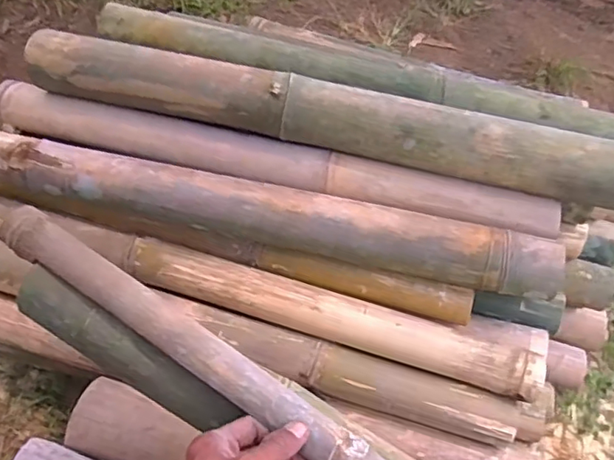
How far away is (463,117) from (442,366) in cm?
26.8

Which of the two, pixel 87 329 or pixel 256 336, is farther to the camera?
pixel 256 336

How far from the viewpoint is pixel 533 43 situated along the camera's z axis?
1.27 m

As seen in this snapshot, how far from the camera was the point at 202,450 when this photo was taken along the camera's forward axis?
40.1 cm

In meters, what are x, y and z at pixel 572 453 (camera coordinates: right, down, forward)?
(0.348, 0.293, 0.737)

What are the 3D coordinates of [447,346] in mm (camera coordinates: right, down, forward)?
(151, 126, 608)

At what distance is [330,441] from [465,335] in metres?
0.25

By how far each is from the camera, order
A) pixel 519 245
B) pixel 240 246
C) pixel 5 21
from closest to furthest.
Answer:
pixel 519 245 → pixel 240 246 → pixel 5 21

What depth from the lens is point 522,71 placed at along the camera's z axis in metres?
1.22

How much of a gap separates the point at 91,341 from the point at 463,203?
1.325 feet

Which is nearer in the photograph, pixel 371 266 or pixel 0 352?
pixel 371 266

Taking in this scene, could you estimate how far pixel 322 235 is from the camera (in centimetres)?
62.5

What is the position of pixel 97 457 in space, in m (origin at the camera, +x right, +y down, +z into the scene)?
(-0.221, 0.241, 0.610)

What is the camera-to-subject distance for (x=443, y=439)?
2.012 ft

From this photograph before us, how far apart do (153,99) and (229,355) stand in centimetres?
34.7

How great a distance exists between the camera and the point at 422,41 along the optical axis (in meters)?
1.24

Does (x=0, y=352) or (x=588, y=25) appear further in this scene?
(x=588, y=25)

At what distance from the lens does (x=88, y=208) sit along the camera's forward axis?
2.280 ft

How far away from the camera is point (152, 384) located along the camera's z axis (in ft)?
1.59

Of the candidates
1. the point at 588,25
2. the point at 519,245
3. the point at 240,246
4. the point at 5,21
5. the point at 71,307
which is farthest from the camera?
the point at 588,25

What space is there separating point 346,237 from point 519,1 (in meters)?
1.06

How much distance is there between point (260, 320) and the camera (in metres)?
0.64

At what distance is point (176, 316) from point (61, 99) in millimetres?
382
